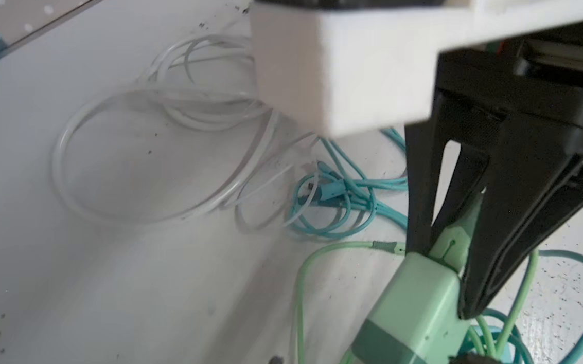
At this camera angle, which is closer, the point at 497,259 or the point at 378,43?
the point at 378,43

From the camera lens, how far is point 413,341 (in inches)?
4.53

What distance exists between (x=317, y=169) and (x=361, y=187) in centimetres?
4.2

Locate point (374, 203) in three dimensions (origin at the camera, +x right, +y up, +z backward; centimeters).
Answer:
(7.0, -1.7, -28.0)

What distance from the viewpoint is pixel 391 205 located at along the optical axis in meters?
0.29

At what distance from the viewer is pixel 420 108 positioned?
0.06 meters

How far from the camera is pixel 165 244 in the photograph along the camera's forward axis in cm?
28.4

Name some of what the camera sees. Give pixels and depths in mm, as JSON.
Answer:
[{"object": "plug", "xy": [409, 335], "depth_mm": 117}]

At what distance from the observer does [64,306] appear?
0.27 m

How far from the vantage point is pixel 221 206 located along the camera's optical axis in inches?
11.83

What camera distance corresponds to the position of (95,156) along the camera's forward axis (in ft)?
1.09

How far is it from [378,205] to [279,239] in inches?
3.41

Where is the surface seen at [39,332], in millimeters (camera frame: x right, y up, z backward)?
(-154, -89, -257)

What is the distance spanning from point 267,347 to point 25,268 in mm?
175

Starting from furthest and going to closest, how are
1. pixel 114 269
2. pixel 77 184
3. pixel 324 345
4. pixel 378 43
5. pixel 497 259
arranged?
pixel 77 184, pixel 114 269, pixel 324 345, pixel 497 259, pixel 378 43

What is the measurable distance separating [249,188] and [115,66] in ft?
0.66

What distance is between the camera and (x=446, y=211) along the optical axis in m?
0.14

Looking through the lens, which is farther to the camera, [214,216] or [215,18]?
[215,18]
